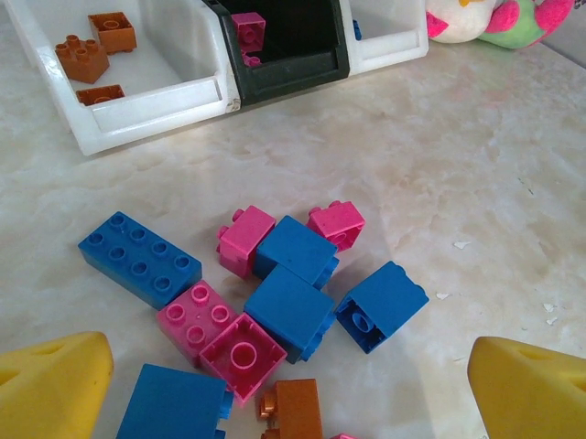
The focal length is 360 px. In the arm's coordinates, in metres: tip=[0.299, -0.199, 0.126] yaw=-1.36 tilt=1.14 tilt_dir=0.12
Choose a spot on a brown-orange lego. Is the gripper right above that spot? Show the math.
Brown-orange lego: pixel (289, 406)
Going straight down, the gripper lands at: (246, 427)
Offset right in the picture: about 0.016 m
Offset up in the picture: about 0.005 m
Picture right, in the arm's axes = (cos(yaw), sin(yaw)) = (cos(-1.36), sin(-1.36)) = (0.209, -0.978)
Picture up, in the arm's axes = (-sin(yaw), cos(yaw)) = (0.978, 0.209)
Move = offset right * picture right + offset up * picture up = 0.016 * (0.209, -0.978) + 0.005 * (0.978, 0.209) = (0.008, -0.015) m
Target = tip + move = (0.299, -0.199) + (0.008, -0.015) = (0.307, -0.214) m
Distance to move = sqrt(0.008^2 + (-0.015)^2) = 0.017 m
Lined up (within 0.02 m)? 0.017 < 0.02, so yes
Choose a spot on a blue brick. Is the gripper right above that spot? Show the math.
Blue brick: pixel (379, 305)
Going straight down, the gripper lands at: (246, 427)
Offset right in the picture: about 0.066 m
Offset up in the picture: about 0.056 m
Picture right, in the arm's axes = (cos(yaw), sin(yaw)) = (cos(-1.36), sin(-1.36)) = (0.209, -0.978)
Picture up, in the arm's axes = (-sin(yaw), cos(yaw)) = (0.978, 0.209)
Move = offset right * picture right + offset up * picture up = 0.066 * (0.209, -0.978) + 0.056 * (0.978, 0.209) = (0.069, -0.053) m
Target = tip + move = (0.299, -0.199) + (0.069, -0.053) = (0.368, -0.252) m
Distance to move = sqrt(0.069^2 + (-0.053)^2) = 0.087 m
Lined up (within 0.02 m)? 0.087 >= 0.02, so no
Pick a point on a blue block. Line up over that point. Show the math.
Blue block: pixel (123, 249)
Going straight down, the gripper lands at: (246, 427)
Offset right in the picture: about -0.078 m
Offset up in the picture: about 0.082 m
Picture right, in the arm's axes = (cos(yaw), sin(yaw)) = (cos(-1.36), sin(-1.36)) = (0.209, -0.978)
Picture up, in the arm's axes = (-sin(yaw), cos(yaw)) = (0.978, 0.209)
Move = offset right * picture right + offset up * picture up = -0.078 * (0.209, -0.978) + 0.082 * (0.978, 0.209) = (0.064, 0.093) m
Target = tip + move = (0.299, -0.199) + (0.064, 0.093) = (0.363, -0.106) m
Distance to move = sqrt(0.064^2 + 0.093^2) = 0.113 m
Lined up already (within 0.02 m)? 0.113 >= 0.02, so no
